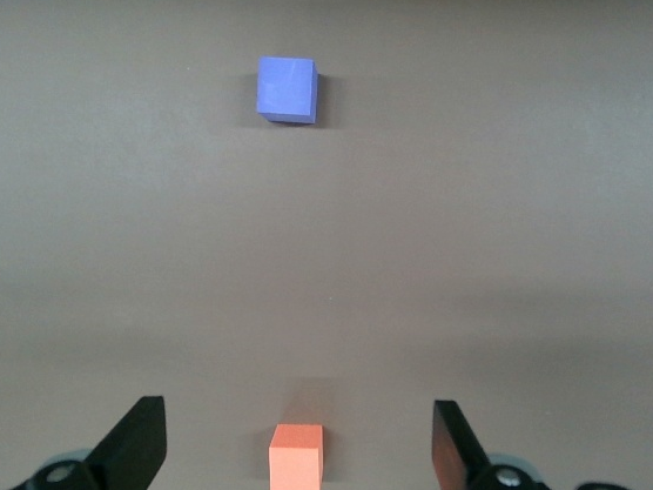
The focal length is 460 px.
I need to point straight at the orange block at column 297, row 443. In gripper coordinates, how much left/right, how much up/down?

You'd move 1.2 inches left and 9.2 inches down.

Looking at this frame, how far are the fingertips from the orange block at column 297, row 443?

17.4 inches, roughly.

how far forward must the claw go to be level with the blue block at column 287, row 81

That'd be 13.9 inches.

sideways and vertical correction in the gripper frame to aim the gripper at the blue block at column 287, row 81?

It's 1.4 inches left and 7.7 inches up.

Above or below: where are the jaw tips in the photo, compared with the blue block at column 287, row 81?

In the photo, the jaw tips are below the blue block at column 287, row 81.

